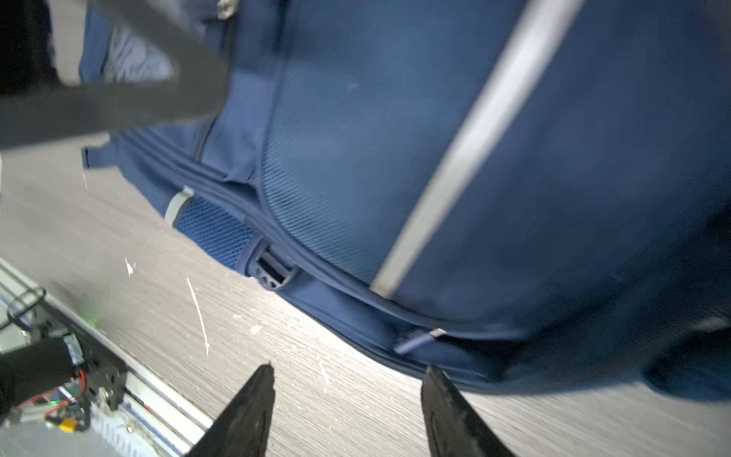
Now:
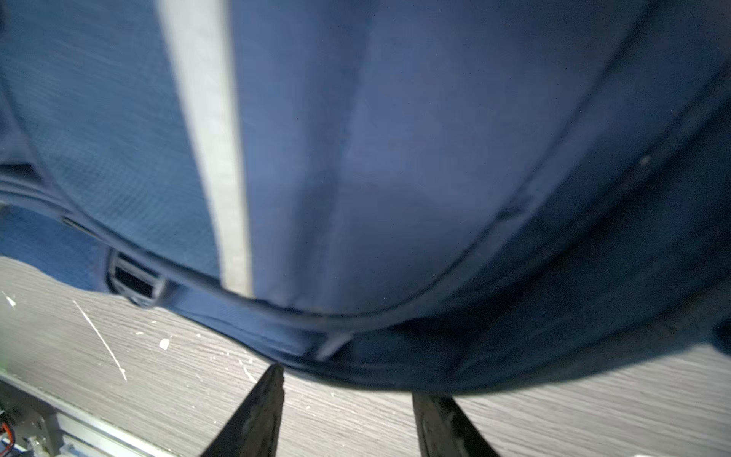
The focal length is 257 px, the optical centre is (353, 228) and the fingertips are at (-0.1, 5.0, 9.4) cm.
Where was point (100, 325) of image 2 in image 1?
[203, 303]
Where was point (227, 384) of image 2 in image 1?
[300, 373]
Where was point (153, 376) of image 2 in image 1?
[234, 355]
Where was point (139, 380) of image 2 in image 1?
[219, 356]
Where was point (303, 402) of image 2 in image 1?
[364, 401]
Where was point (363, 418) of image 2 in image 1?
[414, 424]
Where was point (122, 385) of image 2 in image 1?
[201, 357]
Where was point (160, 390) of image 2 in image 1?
[236, 368]
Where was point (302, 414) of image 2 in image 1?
[360, 412]
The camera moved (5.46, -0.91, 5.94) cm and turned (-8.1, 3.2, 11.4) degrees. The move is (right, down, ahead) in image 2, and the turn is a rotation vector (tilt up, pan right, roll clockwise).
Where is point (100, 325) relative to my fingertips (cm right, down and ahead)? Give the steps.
Match in image 1: (203, 303)
Lens distortion: small
With the camera's turn undone = (203, 303) rotated by (8.1, -3.2, -11.4) degrees = (204, 296)
Parallax in x = 204 − 100 = 104 px
Pixels from centre = 204 − 353 = -149 px
Depth = (focal length × move right − pixels from centre × move ahead) ÷ parallax = (257 × 5.46 − (-149) × 5.94) ÷ 104 = (1403.22 − (-885.06)) ÷ 104 = 2288.28 ÷ 104 = 22.0 cm
Right of the camera ≈ -21.8 cm
Down from the camera ≈ 7.8 cm
Offset = (right, down, depth) − fingertips = (-21.8, 7.8, 22.0) − (-0.1, 5.0, 9.4) = (-21.7, 2.8, 12.6) cm
Is that point where the fingertips would close? no
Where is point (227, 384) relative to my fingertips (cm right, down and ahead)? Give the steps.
Match in image 1: (300, 373)
Lens distortion: small
With the camera's turn undone = (300, 373) rotated by (8.1, -3.2, -11.4) degrees = (314, 338)
Parallax in x = 314 − 227 = 87 px
Pixels from centre = 314 − 353 = -39 px
Depth = (focal length × move right − pixels from centre × move ahead) ÷ parallax = (257 × 5.46 − (-39) × 5.94) ÷ 87 = (1403.22 − (-231.66)) ÷ 87 = 1634.88 ÷ 87 = 18.8 cm
Right of the camera ≈ -9.2 cm
Down from the camera ≈ 10.7 cm
Offset = (right, down, depth) − fingertips = (-9.2, 10.7, 18.8) − (-0.1, 5.0, 9.4) = (-9.1, 5.7, 9.4) cm
Is that point where the fingertips would close? no
